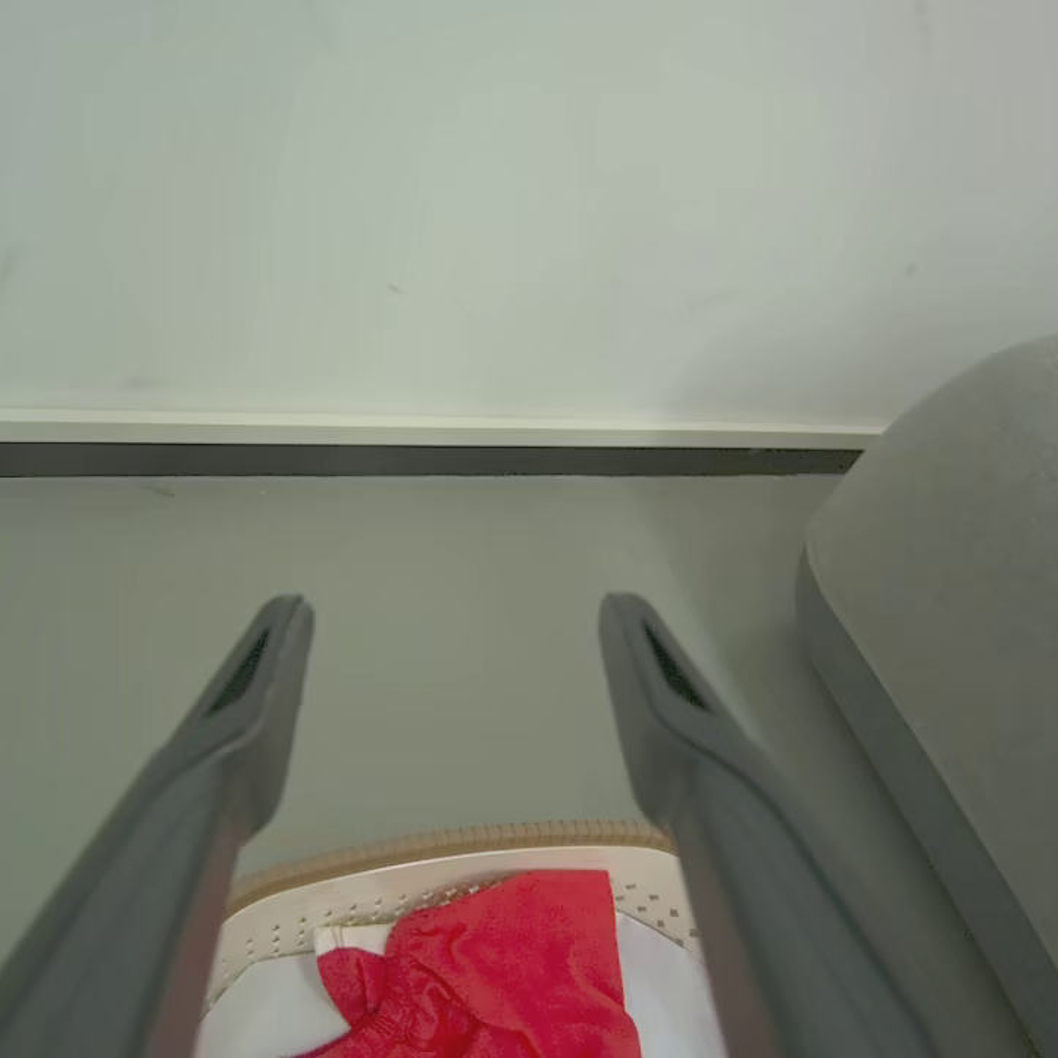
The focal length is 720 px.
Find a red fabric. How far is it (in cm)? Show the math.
Location: (495, 979)
Edge pixels: (319, 964), (619, 964)
Apparent size = 619 - 319 = 300 px
Real size ~ 15.2 cm
Distance = focal length * real size / apparent size = 720 * 15.2 / 300 = 36.5 cm
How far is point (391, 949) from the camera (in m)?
0.350
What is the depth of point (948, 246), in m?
0.634
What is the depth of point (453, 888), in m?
0.360
